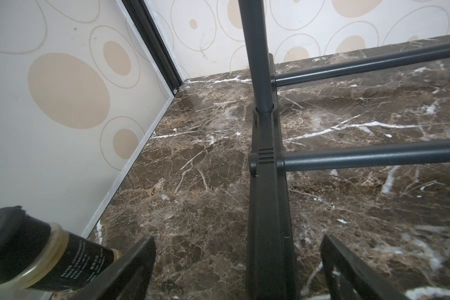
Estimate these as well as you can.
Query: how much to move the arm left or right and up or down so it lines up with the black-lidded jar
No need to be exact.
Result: Getting the TCP in line with the black-lidded jar takes 13 centimeters to the left and 3 centimeters down.
